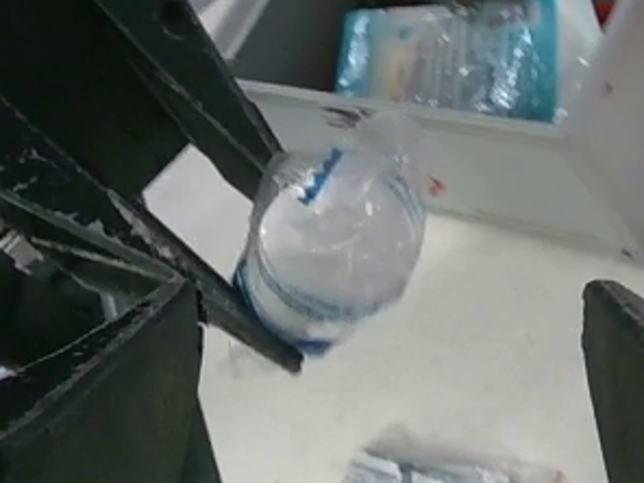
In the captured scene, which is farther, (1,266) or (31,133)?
(1,266)

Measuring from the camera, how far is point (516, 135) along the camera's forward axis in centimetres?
33.7

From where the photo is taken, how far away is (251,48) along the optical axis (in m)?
0.504

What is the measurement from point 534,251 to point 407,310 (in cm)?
7.8

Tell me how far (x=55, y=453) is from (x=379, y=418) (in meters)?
0.372

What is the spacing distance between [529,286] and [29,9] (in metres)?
0.303

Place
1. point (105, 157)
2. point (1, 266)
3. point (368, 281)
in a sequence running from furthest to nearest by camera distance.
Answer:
point (1, 266)
point (105, 157)
point (368, 281)

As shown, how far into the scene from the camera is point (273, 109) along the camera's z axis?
459 millimetres

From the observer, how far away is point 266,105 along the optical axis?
1.513ft

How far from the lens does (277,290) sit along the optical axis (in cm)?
17.0

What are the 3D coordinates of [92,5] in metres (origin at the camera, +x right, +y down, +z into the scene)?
(-0.054, -0.056, 0.203)

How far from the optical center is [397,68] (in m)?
0.497

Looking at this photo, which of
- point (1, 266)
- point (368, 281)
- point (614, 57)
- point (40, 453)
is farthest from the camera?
point (1, 266)

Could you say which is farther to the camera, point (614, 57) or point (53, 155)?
point (614, 57)

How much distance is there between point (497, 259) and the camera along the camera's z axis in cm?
45.1

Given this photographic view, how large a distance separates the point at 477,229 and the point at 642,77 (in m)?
0.144

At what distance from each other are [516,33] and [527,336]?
158mm

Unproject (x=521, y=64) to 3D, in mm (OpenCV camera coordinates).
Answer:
(104, -93, 433)

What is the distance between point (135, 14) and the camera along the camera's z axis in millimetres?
194

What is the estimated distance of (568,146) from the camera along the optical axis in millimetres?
322

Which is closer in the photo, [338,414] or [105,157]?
[105,157]

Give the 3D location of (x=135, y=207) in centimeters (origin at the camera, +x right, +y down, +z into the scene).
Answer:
(-4.2, -0.8, 20.1)
